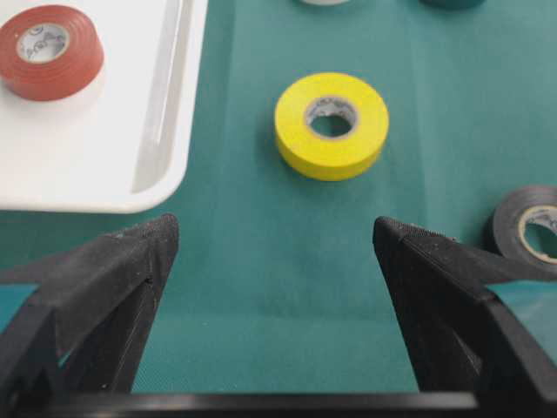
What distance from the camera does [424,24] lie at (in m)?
0.423

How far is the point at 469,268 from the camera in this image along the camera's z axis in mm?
113

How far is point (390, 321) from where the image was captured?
319mm

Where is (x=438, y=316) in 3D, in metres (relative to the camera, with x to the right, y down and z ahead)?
(0.040, 0.027, 0.132)

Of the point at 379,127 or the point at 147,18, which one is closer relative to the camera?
the point at 379,127

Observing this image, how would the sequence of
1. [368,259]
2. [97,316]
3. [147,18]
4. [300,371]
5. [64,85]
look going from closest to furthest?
[97,316]
[300,371]
[368,259]
[64,85]
[147,18]

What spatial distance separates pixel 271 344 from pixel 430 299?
19.9cm

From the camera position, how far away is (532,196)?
1.095 ft

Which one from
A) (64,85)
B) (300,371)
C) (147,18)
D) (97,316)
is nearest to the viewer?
(97,316)

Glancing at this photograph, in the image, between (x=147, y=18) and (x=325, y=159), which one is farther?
(x=147, y=18)

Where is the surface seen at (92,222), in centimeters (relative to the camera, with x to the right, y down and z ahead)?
(-11.1, 1.1, 34.9)

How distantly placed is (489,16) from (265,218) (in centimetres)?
24.4

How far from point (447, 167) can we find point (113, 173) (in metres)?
0.220

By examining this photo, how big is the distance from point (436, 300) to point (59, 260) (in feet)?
0.263

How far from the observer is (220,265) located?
33.4 cm

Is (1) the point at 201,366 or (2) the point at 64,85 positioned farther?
(2) the point at 64,85

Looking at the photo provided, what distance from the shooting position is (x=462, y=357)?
12.8cm

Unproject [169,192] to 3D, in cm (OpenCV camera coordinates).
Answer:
(-5.6, -0.7, 31.2)

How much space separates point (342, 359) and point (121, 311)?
19.9 centimetres

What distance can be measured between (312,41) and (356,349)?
9.06 inches

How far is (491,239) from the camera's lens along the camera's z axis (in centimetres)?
33.2

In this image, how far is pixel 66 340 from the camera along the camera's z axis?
0.303ft

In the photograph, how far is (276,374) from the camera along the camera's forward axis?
1.002ft
